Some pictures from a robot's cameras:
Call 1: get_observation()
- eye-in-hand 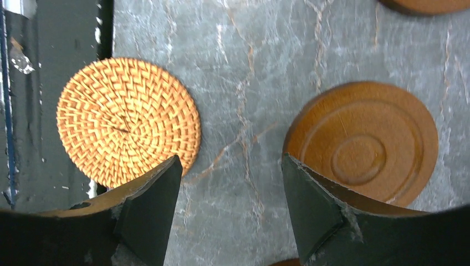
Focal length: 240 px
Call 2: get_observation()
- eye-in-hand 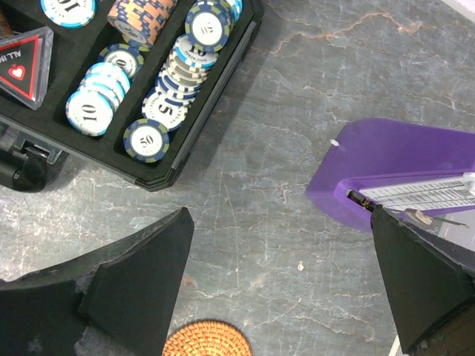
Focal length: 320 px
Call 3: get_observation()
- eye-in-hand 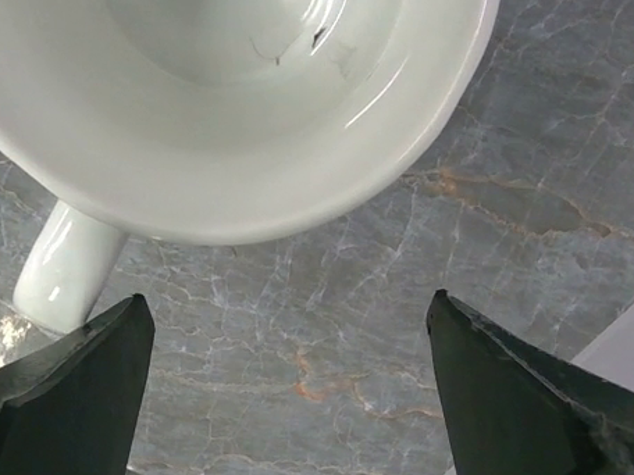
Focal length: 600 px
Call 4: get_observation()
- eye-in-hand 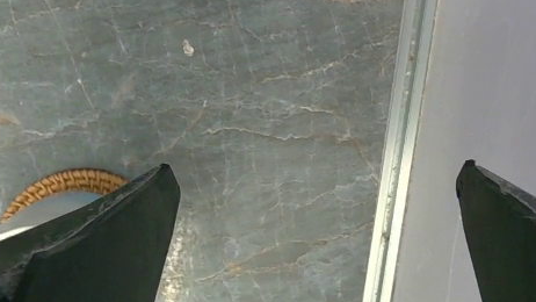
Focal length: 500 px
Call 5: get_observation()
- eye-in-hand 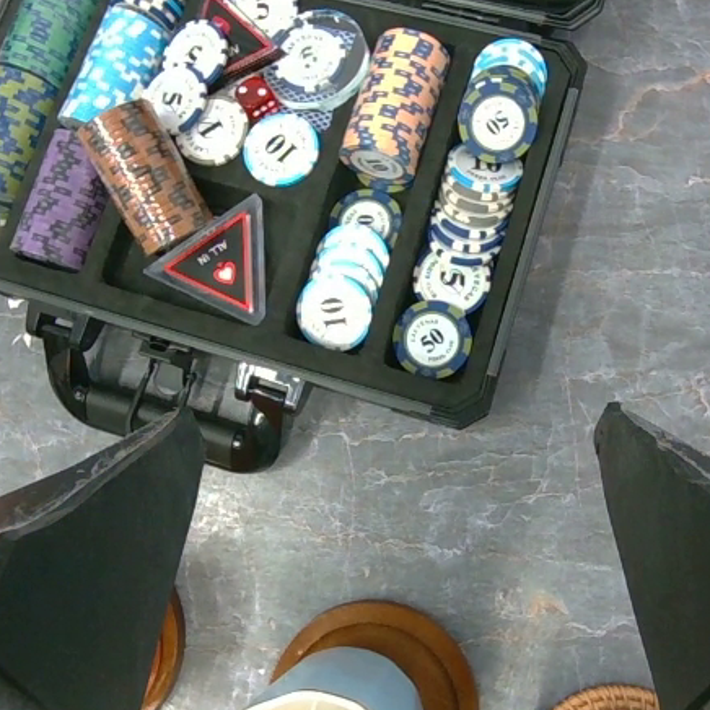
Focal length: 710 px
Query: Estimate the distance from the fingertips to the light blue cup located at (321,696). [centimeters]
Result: 15.4 cm
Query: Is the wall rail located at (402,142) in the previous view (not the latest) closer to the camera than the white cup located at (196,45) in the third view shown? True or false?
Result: false
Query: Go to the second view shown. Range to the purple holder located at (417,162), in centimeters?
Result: 22.4 cm
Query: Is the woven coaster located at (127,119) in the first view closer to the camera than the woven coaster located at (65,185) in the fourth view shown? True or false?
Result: true
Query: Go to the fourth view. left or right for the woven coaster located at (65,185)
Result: left
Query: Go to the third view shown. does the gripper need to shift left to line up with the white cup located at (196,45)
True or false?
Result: true
